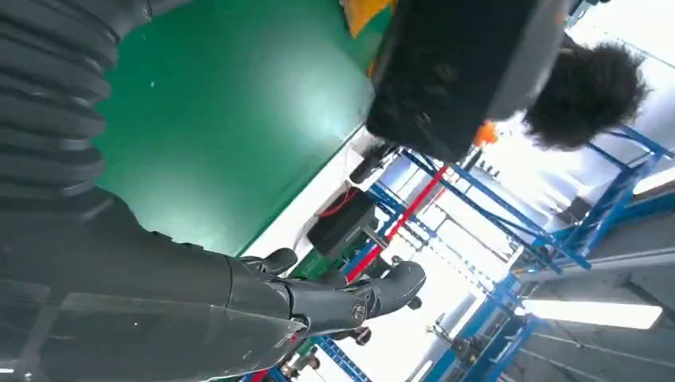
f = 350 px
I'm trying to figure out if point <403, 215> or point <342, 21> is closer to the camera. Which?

Point <342, 21>.

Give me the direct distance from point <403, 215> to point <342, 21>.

2.00 m.

